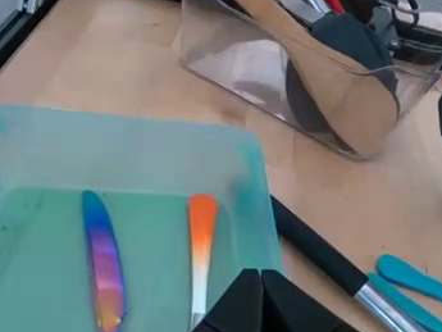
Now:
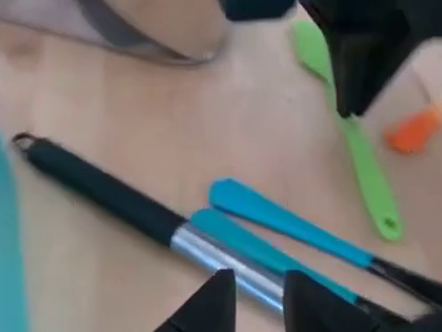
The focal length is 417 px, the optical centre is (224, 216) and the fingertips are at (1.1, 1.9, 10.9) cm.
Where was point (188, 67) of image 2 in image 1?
[353, 160]
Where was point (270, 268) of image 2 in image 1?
[425, 327]
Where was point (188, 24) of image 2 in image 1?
[367, 130]
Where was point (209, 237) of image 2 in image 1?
[385, 296]
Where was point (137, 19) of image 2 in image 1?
[330, 116]
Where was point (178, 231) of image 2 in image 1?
[363, 287]
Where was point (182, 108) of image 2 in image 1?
[351, 191]
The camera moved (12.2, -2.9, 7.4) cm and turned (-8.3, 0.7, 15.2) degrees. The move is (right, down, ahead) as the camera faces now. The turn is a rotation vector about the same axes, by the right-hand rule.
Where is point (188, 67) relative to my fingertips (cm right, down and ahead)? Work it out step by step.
Same point in image 1: (353, 160)
Lens distortion: small
Corrected for the turn = (353, 160) rotated by (8.3, -0.7, -15.2) degrees = (324, 65)
Parallax in x = 324 - 188 = 136 px
Pixels from centre = 324 - 224 = 100 px
Depth = (focal length × move right - pixels from centre × move ahead) / parallax = (417 × 12.2 - 100 × 7.4) / 136 = (5087.4 - 740) / 136 = 4347.4 / 136 = 32.0 cm
Right of the camera = (x - centre x) × depth / focal length = (188 - 224) × 32.0 / 417 = -2.8 cm
Down from the camera = (y - centre y) × depth / focal length = (67 - 216) × 32.0 / 417 = -11.4 cm
Offset = (right, down, depth) - fingertips = (-2.8, -11.4, 32.0) - (1.1, 1.9, 10.9) = (-3.9, -13.3, 21.1) cm
Between the fingers? no
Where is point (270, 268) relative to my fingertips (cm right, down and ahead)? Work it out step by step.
Same point in image 1: (425, 327)
Lens distortion: small
Corrected for the turn = (425, 327) rotated by (8.3, -0.7, -15.2) degrees = (429, 211)
Parallax in x = 429 - 270 = 159 px
Pixels from centre = 429 - 224 = 205 px
Depth = (focal length × move right - pixels from centre × move ahead) / parallax = (417 × 12.2 - 205 × 7.4) / 159 = (5087.4 - 1517) / 159 = 3570.4 / 159 = 22.5 cm
Right of the camera = (x - centre x) × depth / focal length = (270 - 224) × 22.5 / 417 = 2.5 cm
Down from the camera = (y - centre y) × depth / focal length = (268 - 216) × 22.5 / 417 = 2.8 cm
Offset = (right, down, depth) - fingertips = (2.5, 2.8, 22.5) - (1.1, 1.9, 10.9) = (1.4, 0.9, 11.6) cm
Between the fingers? no
